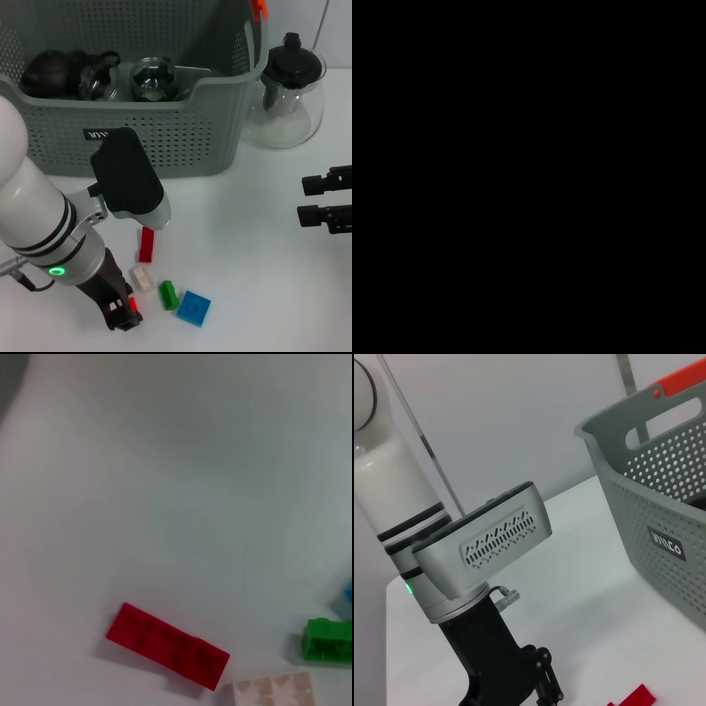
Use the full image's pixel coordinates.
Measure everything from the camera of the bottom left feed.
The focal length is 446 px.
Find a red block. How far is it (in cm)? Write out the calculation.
Pixel: (167, 646)
Opposite edges: (114, 618), (221, 672)
Span in the image = √((221 − 114)² + (672 − 618)²) = 120 px
Physical span ≈ 4.9 cm
Distance from the camera = focal length × physical span ÷ span in the image = 446 × 4.9 ÷ 120 = 18.2 cm
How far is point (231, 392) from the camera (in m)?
0.23
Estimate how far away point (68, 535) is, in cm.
19.8
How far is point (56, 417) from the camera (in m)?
0.21
